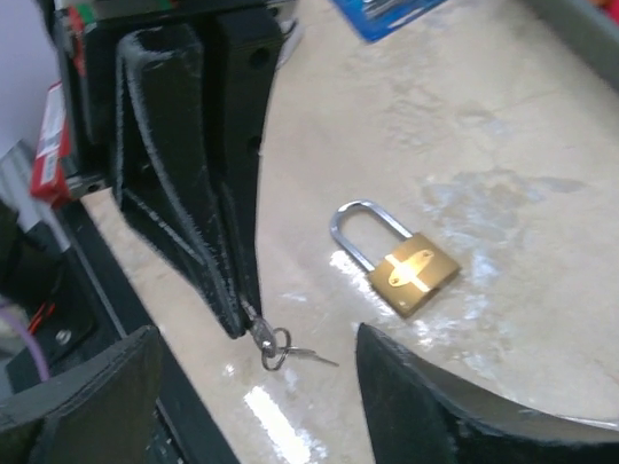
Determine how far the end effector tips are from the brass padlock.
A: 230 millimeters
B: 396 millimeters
A
